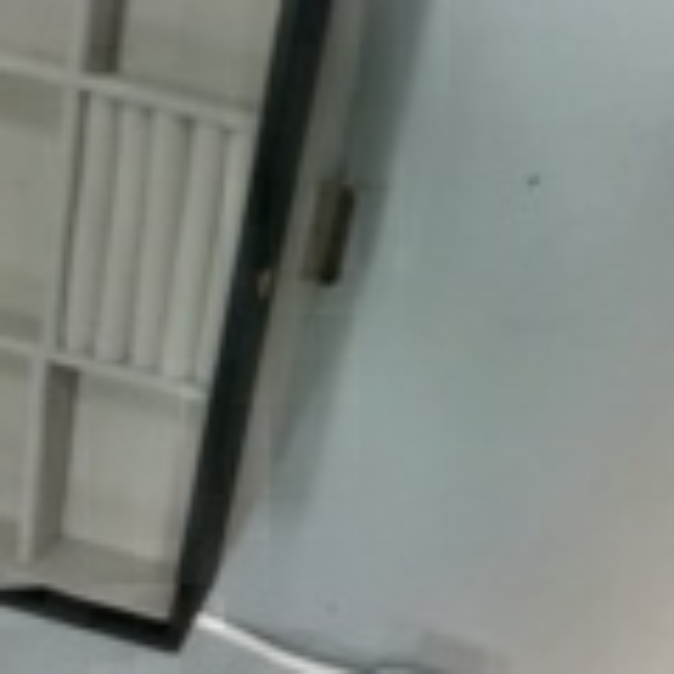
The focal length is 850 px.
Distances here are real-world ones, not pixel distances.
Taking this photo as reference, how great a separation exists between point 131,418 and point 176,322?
4.8 cm

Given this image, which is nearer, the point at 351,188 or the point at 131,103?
the point at 131,103

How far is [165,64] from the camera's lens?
0.793 feet

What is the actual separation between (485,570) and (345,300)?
0.14 metres

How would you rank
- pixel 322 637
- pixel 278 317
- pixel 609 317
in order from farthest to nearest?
pixel 322 637, pixel 609 317, pixel 278 317

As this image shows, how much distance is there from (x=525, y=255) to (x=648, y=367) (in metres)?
0.07

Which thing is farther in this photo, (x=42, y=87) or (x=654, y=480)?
(x=654, y=480)

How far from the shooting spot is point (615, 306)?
327 mm

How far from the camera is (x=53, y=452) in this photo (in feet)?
0.93

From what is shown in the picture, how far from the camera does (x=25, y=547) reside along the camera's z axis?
0.944ft

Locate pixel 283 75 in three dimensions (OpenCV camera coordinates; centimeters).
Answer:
(-2.0, -7.2, 21.3)

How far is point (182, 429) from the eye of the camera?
0.925 feet

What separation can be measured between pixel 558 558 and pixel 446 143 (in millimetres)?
183

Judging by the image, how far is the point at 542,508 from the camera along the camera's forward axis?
0.36m

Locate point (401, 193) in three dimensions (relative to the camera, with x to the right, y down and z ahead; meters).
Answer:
(0.014, -0.065, 0.323)

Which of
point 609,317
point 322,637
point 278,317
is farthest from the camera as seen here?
point 322,637

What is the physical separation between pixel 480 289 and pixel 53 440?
165mm

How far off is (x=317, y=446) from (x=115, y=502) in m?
0.10

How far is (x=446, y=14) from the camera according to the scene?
301 millimetres

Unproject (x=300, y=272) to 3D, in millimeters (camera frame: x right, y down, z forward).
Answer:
(-22, -32, 296)

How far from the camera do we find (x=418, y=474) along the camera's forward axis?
1.197 feet

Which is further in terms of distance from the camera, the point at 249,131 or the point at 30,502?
the point at 30,502

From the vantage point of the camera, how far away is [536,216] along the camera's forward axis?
31.9cm
